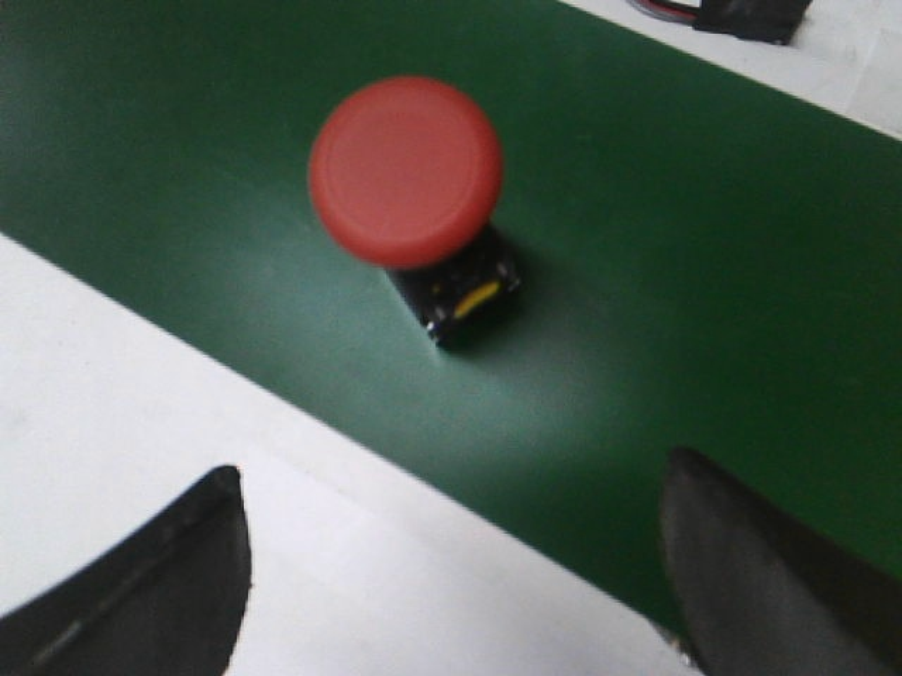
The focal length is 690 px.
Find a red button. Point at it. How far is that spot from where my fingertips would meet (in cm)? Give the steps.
Where the fingertips would meet: at (464, 512), depth ≈ 11.7 cm
Red button: at (405, 161), depth ≈ 13.3 cm
Forward = object depth - fingertip depth = 13.3 - 11.7 = 1.6 cm
Right of the fingertips ≈ -1.1 cm
Down from the fingertips ≈ -6.3 cm
Total distance = √(forward² + right² + down²) = √(1.6² + (-1.1)² + (-6.3)²) = 6.6 cm
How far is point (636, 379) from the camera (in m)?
0.193
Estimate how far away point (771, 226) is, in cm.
19.7
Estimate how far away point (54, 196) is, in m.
0.225
